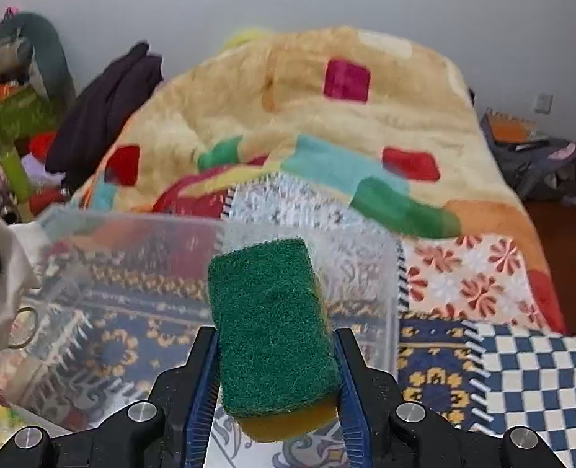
### How far does the camera sit from the spot at pixel (468, 170)? Reply in plain English.
Looks like 52.0 centimetres.

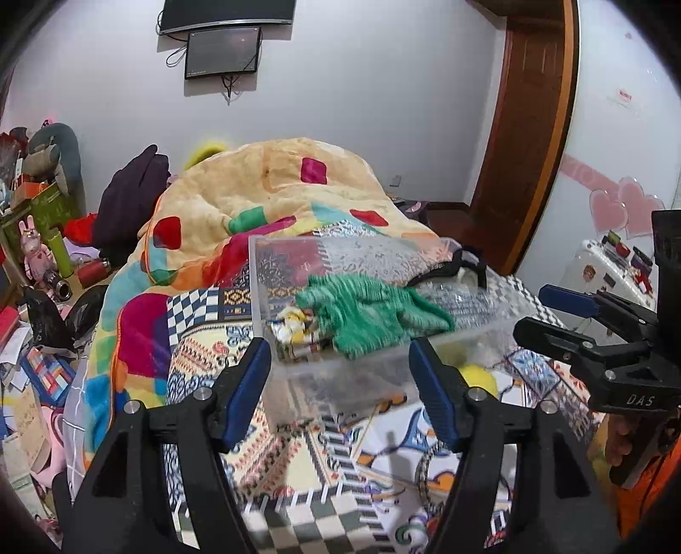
### How far does the camera sit from the spot at pixel (338, 56)? Reply in plain English.
Looks like 115.2 centimetres.

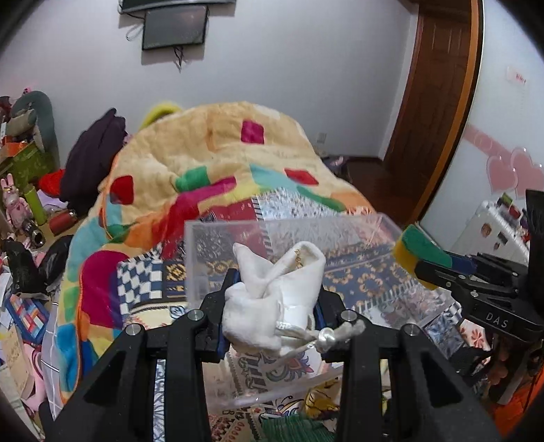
### How far does the camera sit from the spot at pixel (273, 274)? Reply in plain English.
Looks like 10.3 centimetres.

